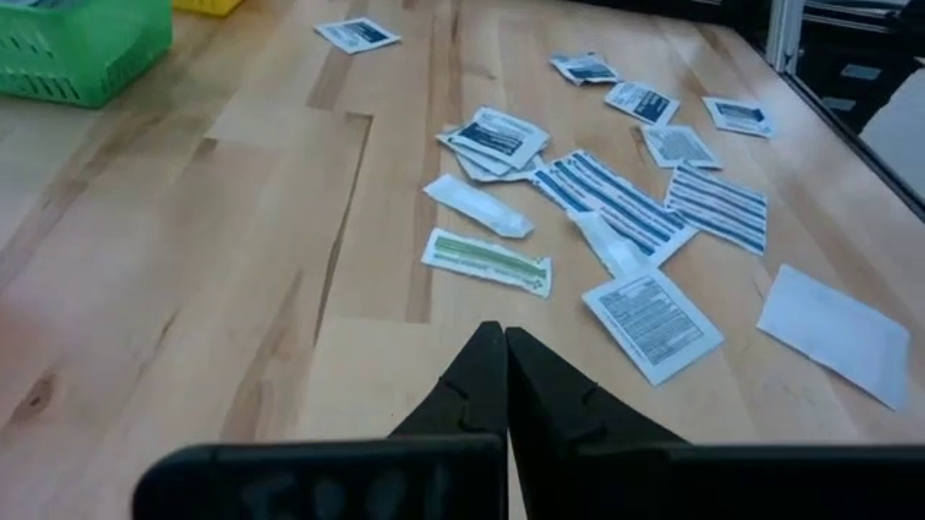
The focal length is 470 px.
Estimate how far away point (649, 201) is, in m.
0.275
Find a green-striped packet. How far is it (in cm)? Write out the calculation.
Location: (457, 253)
Opposite edges: (428, 244), (551, 278)
Size in the image = √((551 − 428)² + (278 − 244)²) = 128 px
Actual size ≈ 6.0 cm
Depth = focal length × actual size ÷ size in the image = 470 × 6.0 ÷ 128 = 22.0 cm
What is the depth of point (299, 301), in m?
0.193
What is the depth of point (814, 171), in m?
0.329
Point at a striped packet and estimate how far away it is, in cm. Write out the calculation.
Location: (720, 208)
Opposite edges: (670, 188), (766, 227)
Size in the image = √((766 − 670)² + (227 − 188)²) = 104 px
Actual size ≈ 6.0 cm
Depth = focal length × actual size ÷ size in the image = 470 × 6.0 ÷ 104 = 27.1 cm
